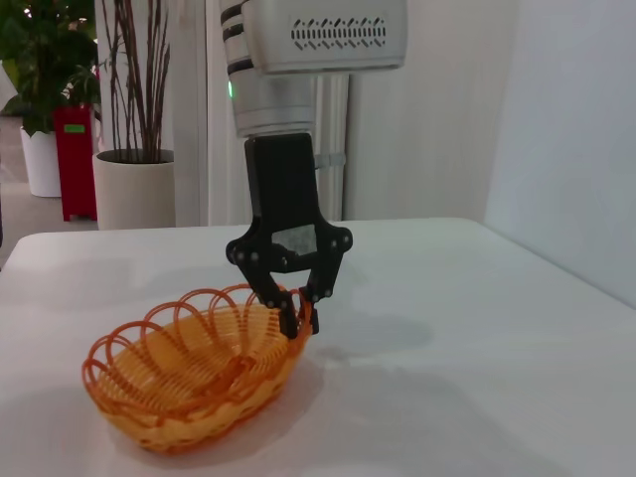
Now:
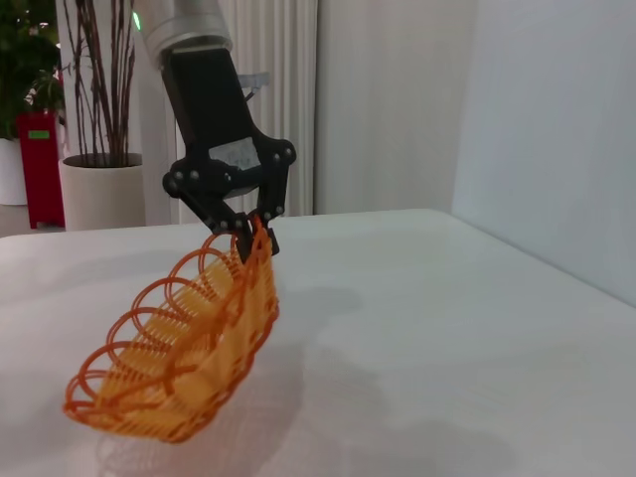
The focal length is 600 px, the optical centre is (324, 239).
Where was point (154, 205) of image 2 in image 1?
[184, 202]
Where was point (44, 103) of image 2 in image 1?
[80, 98]
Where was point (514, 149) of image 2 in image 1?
[552, 161]
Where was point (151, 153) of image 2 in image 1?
[183, 150]
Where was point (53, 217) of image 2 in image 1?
[85, 210]
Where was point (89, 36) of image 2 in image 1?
[126, 32]
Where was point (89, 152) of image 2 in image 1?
[123, 147]
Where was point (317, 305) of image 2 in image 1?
[345, 318]
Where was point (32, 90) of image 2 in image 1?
[69, 85]
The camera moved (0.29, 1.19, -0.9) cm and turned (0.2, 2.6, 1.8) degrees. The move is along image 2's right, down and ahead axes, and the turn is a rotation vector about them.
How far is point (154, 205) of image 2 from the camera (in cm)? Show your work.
Match in image 1: (184, 202)
Lens distortion: small
With the camera's turn undone = (184, 202) rotated by (-0.2, -2.6, -1.8) degrees = (154, 209)
Disparity in y = 209 - 205 = 4 px, too small to triangulate
Depth ≈ 197.2 cm
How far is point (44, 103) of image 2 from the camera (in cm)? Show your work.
Match in image 1: (80, 98)
Lens distortion: small
With the camera's turn undone = (80, 98) rotated by (-0.2, -2.6, -1.8) degrees = (43, 106)
Disparity in y = 106 - 103 = 3 px, too small to triangulate
Depth ≈ 267.3 cm
